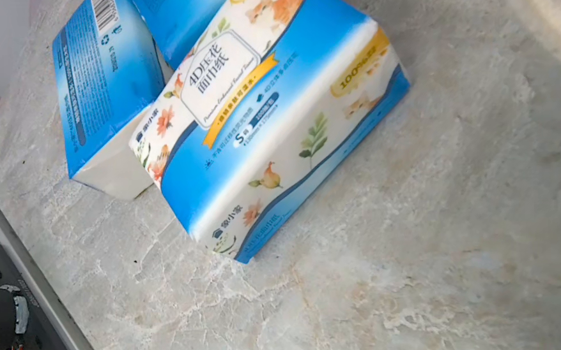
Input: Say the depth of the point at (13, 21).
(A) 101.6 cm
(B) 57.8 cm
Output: B
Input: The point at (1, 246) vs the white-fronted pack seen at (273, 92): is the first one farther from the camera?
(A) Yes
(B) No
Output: A
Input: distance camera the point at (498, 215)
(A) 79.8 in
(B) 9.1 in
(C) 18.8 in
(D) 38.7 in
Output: B
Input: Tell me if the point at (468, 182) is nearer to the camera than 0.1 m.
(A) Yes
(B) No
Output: B
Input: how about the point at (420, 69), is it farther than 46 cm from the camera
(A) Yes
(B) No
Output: B
